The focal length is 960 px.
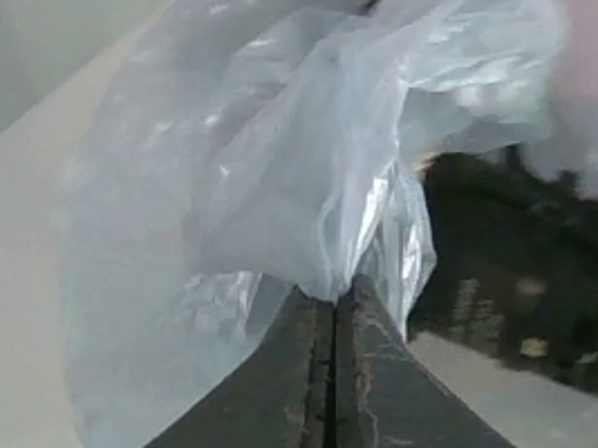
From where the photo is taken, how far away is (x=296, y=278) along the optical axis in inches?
5.71

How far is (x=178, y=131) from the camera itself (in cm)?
18.9

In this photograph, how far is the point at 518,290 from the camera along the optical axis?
264 millimetres

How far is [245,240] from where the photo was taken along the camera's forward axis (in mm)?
157

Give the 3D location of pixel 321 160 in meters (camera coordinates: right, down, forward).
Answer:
(0.004, -0.010, 0.150)

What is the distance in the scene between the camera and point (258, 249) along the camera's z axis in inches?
6.04

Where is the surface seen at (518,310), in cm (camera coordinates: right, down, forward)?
(6.1, 2.4, 26.6)

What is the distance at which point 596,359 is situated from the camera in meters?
0.262

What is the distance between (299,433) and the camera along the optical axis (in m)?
0.088

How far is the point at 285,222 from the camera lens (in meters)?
0.149

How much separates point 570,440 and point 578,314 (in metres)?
0.040

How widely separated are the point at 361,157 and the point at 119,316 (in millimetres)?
62

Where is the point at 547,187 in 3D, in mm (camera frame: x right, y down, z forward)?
(73, -11, 278)

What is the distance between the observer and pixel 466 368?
0.291m

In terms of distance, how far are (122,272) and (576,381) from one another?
14.0 cm
